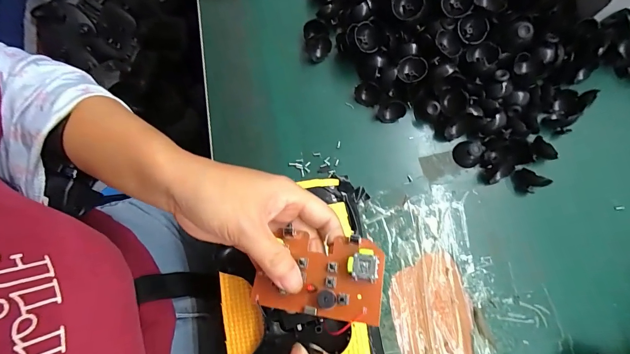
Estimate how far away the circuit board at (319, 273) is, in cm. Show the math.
Edges: (255, 274), (382, 294)
True size ≈ 8.9 cm
Size in the image = sqrt((382 - 255)^2 + (294 - 274)^2) = 129 px
Focal length ≈ 330 px
Distance = focal length * true size / size in the image = 330 * 8.9 / 129 = 22.8 cm
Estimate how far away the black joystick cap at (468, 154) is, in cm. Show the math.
Edges: (451, 151), (484, 151)
True size ≈ 3.2 cm
Size in the image = 484 - 451 = 33 px
Distance = focal length * true size / size in the image = 330 * 3.2 / 33 = 32.0 cm
